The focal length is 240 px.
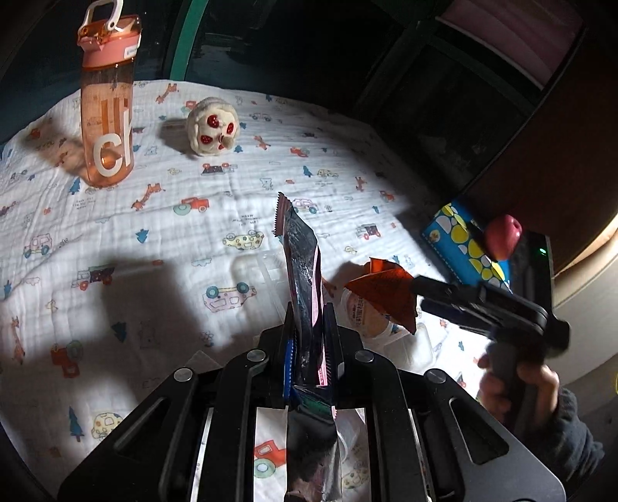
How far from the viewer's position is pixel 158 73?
29.6 centimetres

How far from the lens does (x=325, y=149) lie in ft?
1.61

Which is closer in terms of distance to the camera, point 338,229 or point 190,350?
point 190,350

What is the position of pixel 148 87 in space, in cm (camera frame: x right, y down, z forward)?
(-30.7, -30.7, 29.1)

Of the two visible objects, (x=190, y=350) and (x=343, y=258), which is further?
(x=343, y=258)

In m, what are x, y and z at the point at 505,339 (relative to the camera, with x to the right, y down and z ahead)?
(0.180, 0.083, 0.154)

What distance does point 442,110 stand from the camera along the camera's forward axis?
559 mm

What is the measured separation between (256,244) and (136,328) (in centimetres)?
16.2

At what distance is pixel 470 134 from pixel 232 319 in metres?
0.74

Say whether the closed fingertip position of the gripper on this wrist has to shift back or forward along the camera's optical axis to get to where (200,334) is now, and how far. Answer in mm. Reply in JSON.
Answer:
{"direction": "forward", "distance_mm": 56}

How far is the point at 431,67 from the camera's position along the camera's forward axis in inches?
20.54

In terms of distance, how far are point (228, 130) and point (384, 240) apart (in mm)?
299

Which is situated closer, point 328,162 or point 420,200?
point 328,162

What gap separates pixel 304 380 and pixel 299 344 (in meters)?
0.01

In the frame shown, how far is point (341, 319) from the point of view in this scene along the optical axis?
0.23 meters

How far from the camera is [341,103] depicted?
662mm

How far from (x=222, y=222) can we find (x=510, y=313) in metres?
0.30

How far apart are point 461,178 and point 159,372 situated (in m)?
0.79

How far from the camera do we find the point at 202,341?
184mm

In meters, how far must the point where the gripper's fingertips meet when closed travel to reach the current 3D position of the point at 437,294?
0.12

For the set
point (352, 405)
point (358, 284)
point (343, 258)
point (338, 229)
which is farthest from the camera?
point (338, 229)

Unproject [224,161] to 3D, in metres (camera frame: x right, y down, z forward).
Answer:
(-0.133, -0.137, 0.334)

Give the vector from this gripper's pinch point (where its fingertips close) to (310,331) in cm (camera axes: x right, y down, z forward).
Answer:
(0.0, -0.3, -4.0)

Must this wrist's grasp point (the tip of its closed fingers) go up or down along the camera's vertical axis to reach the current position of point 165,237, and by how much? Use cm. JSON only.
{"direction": "up", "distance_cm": 4.8}

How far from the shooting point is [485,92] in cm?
43.1

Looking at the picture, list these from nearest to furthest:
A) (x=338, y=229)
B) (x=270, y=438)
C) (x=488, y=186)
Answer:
(x=270, y=438) < (x=338, y=229) < (x=488, y=186)

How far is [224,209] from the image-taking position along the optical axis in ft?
0.92
